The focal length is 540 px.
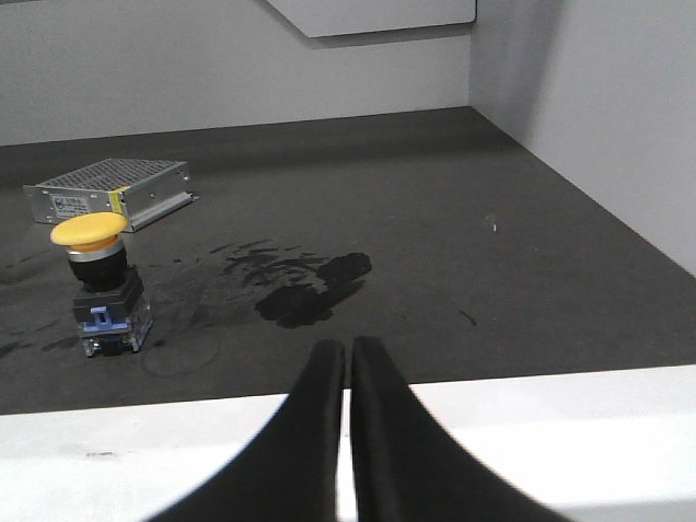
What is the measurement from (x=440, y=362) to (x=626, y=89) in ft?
0.90

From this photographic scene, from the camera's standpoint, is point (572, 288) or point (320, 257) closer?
point (572, 288)

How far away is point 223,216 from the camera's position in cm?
52.0

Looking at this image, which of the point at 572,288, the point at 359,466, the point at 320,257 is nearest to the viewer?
the point at 359,466

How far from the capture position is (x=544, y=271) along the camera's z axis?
0.36m

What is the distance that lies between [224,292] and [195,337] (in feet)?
0.18

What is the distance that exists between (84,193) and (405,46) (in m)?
0.58

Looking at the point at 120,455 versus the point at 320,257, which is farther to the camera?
the point at 320,257

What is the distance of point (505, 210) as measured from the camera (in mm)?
466

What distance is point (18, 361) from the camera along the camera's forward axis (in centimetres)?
31.9

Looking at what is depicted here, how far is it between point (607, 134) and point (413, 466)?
0.44 meters

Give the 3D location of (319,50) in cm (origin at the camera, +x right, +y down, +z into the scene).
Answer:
(-4.7, -34.3, 87.3)

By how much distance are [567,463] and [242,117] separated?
32.80 inches

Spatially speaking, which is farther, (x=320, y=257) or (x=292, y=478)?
(x=320, y=257)

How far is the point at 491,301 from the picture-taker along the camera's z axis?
0.34 metres

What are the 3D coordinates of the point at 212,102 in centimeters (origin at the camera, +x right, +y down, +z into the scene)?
(-22.9, -26.9, 91.0)

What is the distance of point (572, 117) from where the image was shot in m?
0.51

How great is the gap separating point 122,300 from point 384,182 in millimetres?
331

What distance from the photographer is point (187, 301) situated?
14.54 inches

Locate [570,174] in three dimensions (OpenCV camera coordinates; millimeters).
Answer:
(212, -83, 517)

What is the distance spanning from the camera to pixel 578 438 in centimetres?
21.0

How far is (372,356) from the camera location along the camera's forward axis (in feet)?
0.35

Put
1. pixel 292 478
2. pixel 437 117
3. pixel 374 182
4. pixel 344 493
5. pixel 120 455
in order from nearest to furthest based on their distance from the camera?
1. pixel 292 478
2. pixel 344 493
3. pixel 120 455
4. pixel 374 182
5. pixel 437 117
